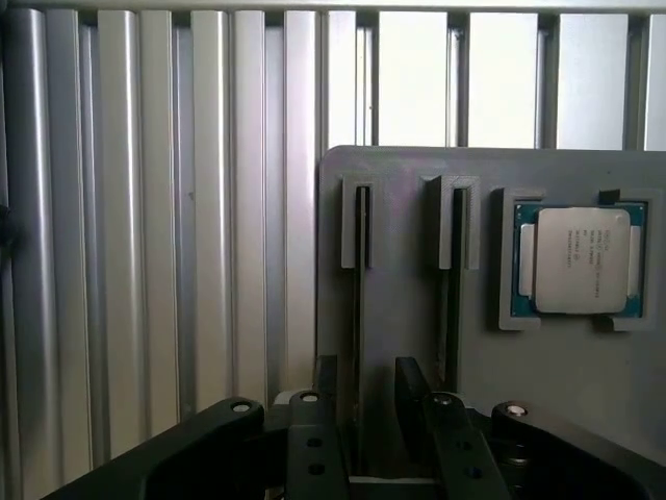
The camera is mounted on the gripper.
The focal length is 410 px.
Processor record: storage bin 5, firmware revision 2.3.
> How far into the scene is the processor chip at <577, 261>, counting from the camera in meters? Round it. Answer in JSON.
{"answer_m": 0.16}
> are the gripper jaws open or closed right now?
The jaws are open, with a gap between the two fingers.
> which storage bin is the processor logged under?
Bin 5
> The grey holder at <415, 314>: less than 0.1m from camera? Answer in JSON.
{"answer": false}
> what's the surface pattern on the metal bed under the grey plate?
It has long parallel ridges and grooves running up and down the image.
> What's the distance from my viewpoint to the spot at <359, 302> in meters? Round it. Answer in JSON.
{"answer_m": 0.16}
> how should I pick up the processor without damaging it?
Grip it gently by its edges and avoid touching the contacts on the underside.
